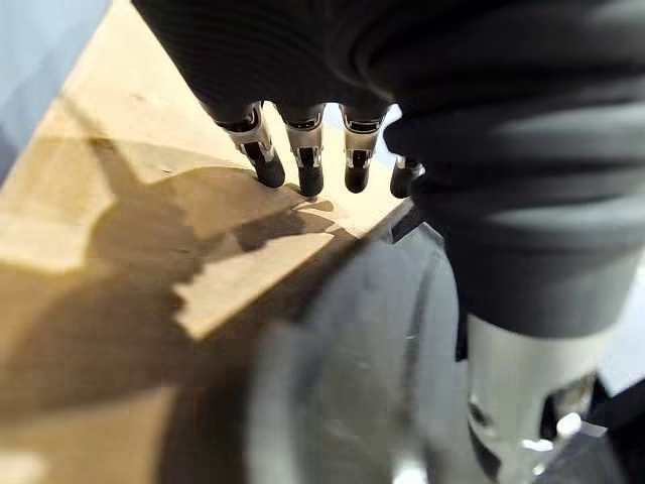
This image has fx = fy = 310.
Query: What depth does the camera see pixel [347, 61] at?
Result: Relative to the camera, pixel [347, 61] sits at a depth of 63 millimeters.
Query: Need the farther of pixel [213, 116] and pixel [533, 278] from the camera.
Result: Comparing pixel [533, 278] and pixel [213, 116], the more distant object is pixel [213, 116].
Query: How far from the camera would you say pixel [305, 34] is?
Result: From the lens, pixel [305, 34] is about 63 millimeters away.
